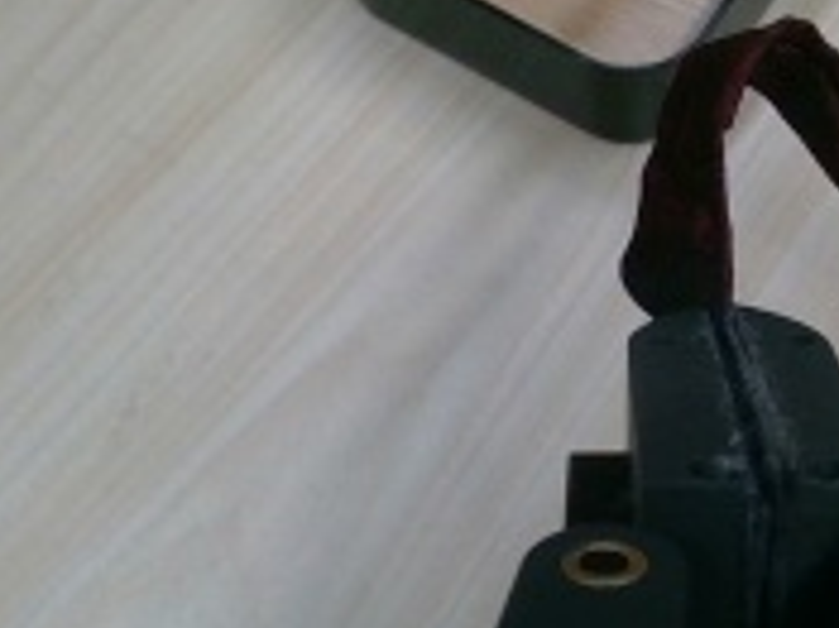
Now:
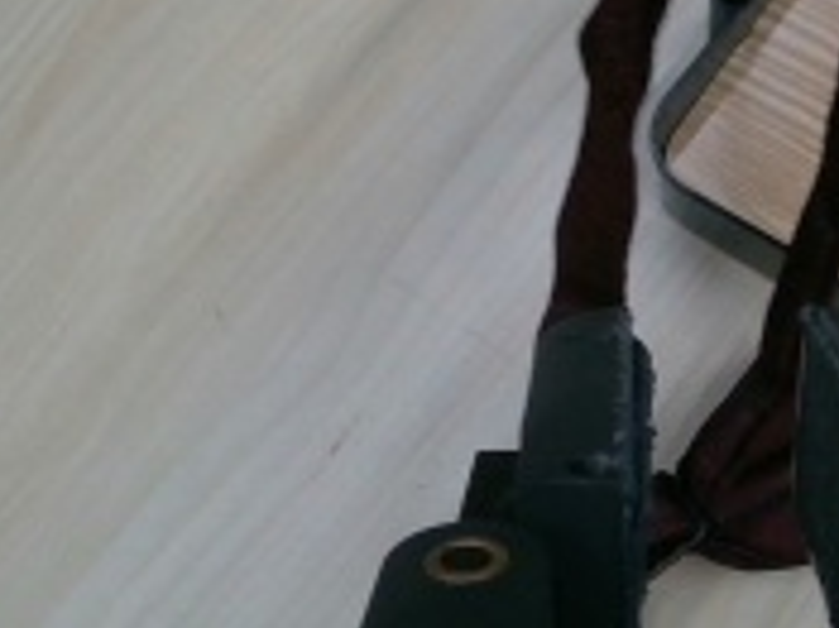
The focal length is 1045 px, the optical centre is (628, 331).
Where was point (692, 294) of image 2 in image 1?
[383, 87]
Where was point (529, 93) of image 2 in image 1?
out of view
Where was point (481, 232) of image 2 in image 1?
[144, 28]
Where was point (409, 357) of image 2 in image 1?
[46, 160]
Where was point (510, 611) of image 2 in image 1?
on the gripper
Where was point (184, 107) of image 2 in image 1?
out of view
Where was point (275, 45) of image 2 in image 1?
out of view
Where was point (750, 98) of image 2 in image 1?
out of view
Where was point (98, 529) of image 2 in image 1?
out of view
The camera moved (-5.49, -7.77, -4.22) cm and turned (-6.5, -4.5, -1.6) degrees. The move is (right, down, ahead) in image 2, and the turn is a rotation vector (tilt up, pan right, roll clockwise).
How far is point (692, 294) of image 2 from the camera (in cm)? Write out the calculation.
In image 1: (383, 87)
Lens distortion: small
Without the rotation = (383, 87) rotated by (6.5, 4.5, 1.6) degrees = (470, -43)
Disparity in y = -43 − 294 = -337 px
Pixels from centre = -43 − 331 = -374 px
Depth = (focal length × move down − pixels from centre × move ahead) / disparity = (1045 × (-7.77) − (-374) × (-4.22)) / (-337) = (-8119.65 − 1578.28) / (-337) = -9697.93 / (-337) = 28.8 cm
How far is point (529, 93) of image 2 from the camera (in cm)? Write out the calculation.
In image 1: out of view, so can't triangulate
Depth by eye ≈ 30.3 cm
